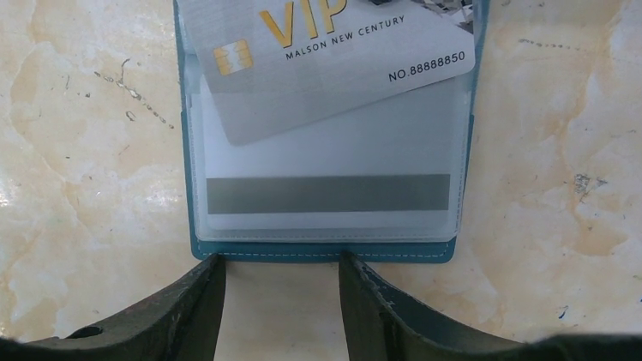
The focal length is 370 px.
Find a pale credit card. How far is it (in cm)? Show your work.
Pixel: (305, 59)
Endpoints: (204, 72), (465, 72)
Apparent span = 465 - 204 = 261 px
Actual span ~ 8.5 cm
Depth = focal length * actual span / apparent span = 370 * 8.5 / 261 = 12.0 cm
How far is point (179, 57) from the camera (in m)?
0.127
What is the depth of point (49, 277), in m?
0.154
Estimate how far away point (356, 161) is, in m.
0.127
